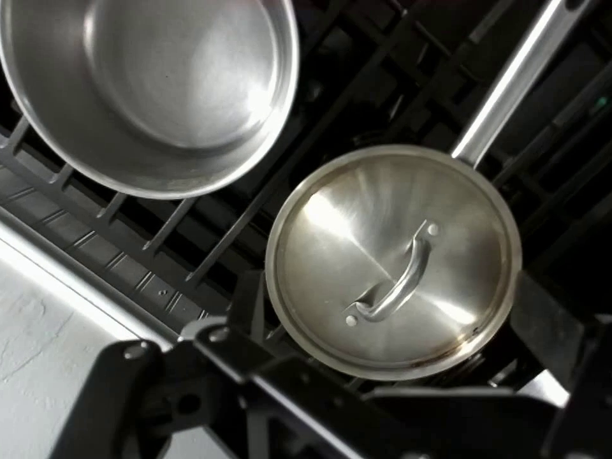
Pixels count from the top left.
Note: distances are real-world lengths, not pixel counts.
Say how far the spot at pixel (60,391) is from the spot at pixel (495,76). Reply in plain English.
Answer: A string stretched from the spot at pixel (60,391) to the spot at pixel (495,76) would measure 46.1 cm.
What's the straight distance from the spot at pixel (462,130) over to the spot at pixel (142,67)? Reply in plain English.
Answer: The segment joining the spot at pixel (462,130) and the spot at pixel (142,67) has a length of 28.0 cm.
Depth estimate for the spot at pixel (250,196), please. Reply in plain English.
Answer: The distance between the camera and the spot at pixel (250,196) comes out to 43.8 cm.
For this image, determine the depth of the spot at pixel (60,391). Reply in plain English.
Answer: The depth at the spot at pixel (60,391) is 40.8 cm.
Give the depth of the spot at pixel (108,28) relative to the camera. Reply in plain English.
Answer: The spot at pixel (108,28) appears at a camera distance of 38.3 cm.
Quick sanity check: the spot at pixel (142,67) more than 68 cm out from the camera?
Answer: no
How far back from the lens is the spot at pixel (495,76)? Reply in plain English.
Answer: The range from the camera to the spot at pixel (495,76) is 39.1 cm.
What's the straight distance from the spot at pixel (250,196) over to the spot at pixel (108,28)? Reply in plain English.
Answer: Between the spot at pixel (250,196) and the spot at pixel (108,28), the distance is 18.2 cm.
